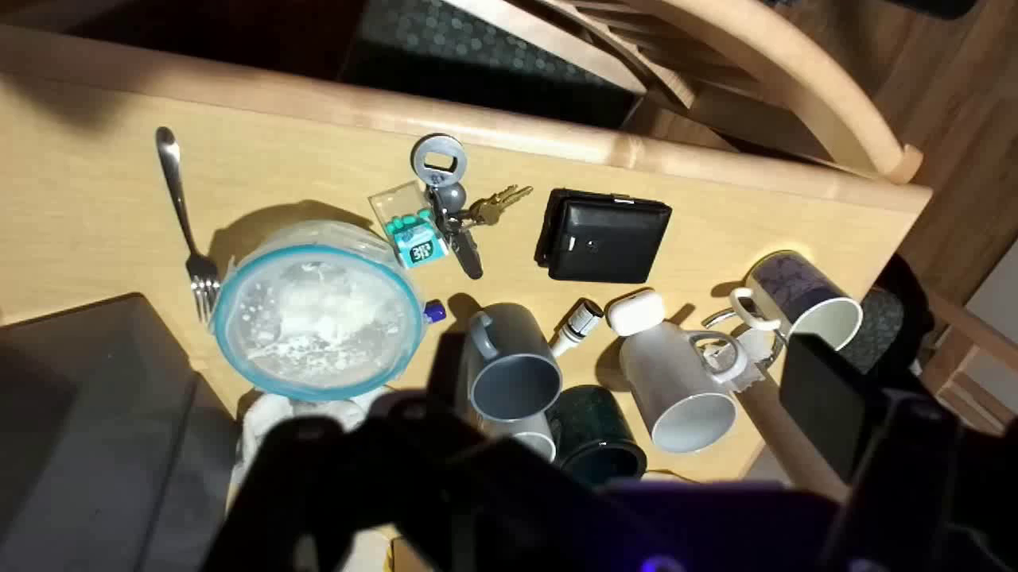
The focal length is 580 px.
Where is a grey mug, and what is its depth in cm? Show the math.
Pixel: (514, 376)
Edge pixels: (488, 307), (525, 417)
Apparent size = √((525 − 488)² + (417 − 307)²) = 116 px
Real size ≈ 11.6 cm
Distance = focal length × real size ÷ apparent size = 580 × 11.6 ÷ 116 = 58.0 cm
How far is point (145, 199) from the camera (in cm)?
46.5
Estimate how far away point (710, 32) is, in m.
0.40
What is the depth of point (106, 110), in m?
0.42
